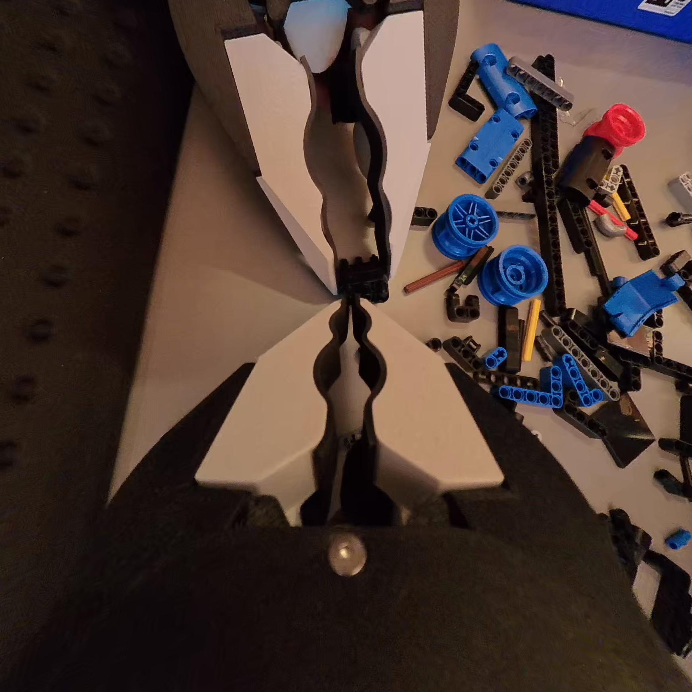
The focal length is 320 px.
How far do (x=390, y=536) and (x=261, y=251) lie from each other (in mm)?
146

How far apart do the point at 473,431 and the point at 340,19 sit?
0.152 metres

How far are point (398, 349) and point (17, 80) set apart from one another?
196 millimetres

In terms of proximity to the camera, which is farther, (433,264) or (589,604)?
(433,264)

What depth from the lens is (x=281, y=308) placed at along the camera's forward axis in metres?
0.162

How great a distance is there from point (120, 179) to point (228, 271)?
0.189ft

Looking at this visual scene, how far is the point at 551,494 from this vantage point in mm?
63

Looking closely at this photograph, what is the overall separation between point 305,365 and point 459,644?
2.59 inches

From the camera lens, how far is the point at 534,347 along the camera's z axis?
7.43 inches

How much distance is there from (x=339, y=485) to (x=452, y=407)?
92 millimetres

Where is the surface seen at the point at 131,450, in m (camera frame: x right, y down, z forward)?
(-0.089, 0.043, 0.138)

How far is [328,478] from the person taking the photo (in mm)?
151

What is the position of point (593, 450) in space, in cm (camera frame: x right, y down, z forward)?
(14.0, 5.9, 18.4)

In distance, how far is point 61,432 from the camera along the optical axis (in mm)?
119

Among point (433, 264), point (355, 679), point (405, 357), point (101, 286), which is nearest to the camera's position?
point (355, 679)

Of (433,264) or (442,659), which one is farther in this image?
(433,264)

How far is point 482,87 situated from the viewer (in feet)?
0.716

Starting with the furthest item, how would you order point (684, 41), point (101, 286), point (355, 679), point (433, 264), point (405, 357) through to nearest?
point (684, 41) > point (433, 264) > point (101, 286) > point (405, 357) > point (355, 679)

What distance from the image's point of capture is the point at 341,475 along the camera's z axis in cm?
15.4

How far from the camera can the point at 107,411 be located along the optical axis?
5.10 inches

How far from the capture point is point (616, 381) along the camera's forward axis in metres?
0.191

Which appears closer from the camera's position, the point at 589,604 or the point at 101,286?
the point at 589,604

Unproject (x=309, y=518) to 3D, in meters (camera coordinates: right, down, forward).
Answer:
(-0.016, 0.076, 0.147)
